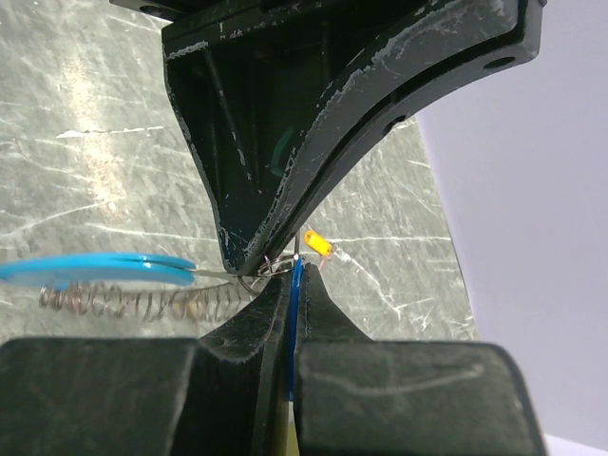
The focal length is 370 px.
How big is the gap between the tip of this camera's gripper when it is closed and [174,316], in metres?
0.332

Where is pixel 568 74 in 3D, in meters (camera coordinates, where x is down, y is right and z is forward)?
(-0.220, 0.375, 0.537)

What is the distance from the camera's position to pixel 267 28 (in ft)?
0.307

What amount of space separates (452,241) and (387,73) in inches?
28.22

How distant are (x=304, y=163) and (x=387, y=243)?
554 mm

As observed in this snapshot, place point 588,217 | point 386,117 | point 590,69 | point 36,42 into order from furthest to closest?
point 588,217, point 590,69, point 36,42, point 386,117

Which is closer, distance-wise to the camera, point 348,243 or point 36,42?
point 36,42

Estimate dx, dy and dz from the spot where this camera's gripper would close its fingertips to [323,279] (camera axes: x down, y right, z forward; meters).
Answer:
(0.062, 0.024, 0.408)

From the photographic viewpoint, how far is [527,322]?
2.186ft

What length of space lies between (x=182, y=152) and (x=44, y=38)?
18.3cm

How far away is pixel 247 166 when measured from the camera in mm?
125

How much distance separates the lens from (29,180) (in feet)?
1.227

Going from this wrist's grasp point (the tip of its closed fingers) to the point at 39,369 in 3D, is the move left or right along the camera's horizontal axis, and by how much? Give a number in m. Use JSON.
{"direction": "left", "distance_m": 0.019}

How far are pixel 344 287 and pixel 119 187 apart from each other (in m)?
0.339

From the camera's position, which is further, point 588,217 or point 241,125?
point 588,217

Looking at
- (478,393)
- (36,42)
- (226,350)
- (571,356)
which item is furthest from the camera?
(571,356)

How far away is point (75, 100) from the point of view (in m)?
0.409

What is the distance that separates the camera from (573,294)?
0.597 m

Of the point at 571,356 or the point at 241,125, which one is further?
the point at 571,356

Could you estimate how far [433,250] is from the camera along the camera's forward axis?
2.328ft

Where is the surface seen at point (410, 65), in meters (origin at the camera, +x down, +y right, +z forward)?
(-0.036, 0.023, 0.084)

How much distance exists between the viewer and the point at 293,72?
0.107 metres

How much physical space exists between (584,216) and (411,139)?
315mm

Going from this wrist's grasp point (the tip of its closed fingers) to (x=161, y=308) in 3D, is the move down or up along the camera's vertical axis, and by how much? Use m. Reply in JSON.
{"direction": "down", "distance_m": 0.075}

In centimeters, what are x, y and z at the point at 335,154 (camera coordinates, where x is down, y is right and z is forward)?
(-2.2, 0.8, 11.5)

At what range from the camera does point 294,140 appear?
11.0 centimetres

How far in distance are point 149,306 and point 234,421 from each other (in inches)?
16.08
